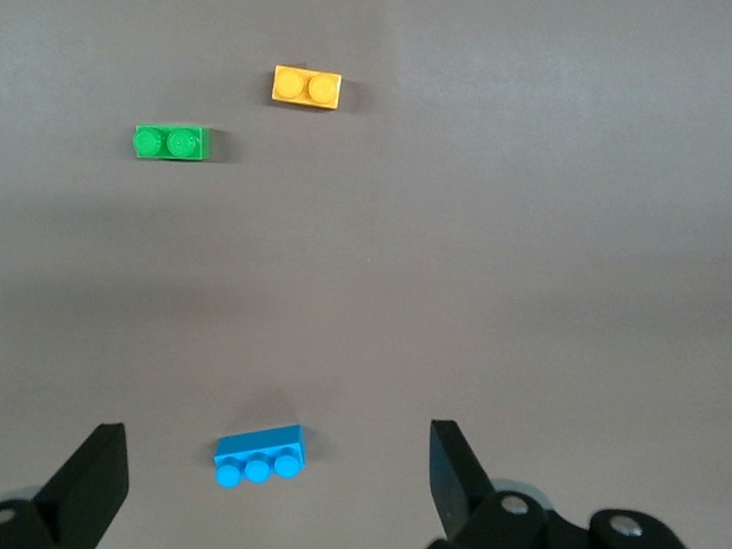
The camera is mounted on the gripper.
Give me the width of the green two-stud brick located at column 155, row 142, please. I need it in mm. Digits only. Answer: 31
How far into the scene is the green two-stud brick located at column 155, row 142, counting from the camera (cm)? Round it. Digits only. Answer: 48
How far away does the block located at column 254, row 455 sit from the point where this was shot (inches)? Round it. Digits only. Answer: 22
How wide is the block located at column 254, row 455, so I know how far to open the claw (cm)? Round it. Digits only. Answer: 5
